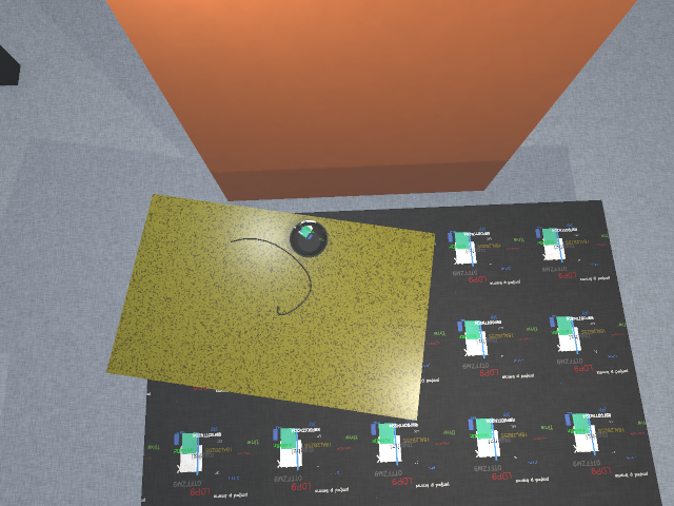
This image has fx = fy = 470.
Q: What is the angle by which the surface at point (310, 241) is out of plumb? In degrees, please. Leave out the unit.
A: 90
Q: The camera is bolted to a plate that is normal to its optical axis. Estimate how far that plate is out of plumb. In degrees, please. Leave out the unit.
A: 75
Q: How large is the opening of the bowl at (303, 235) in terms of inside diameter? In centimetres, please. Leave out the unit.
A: 8.2
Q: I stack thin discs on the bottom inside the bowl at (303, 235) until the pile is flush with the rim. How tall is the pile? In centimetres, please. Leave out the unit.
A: 2.1
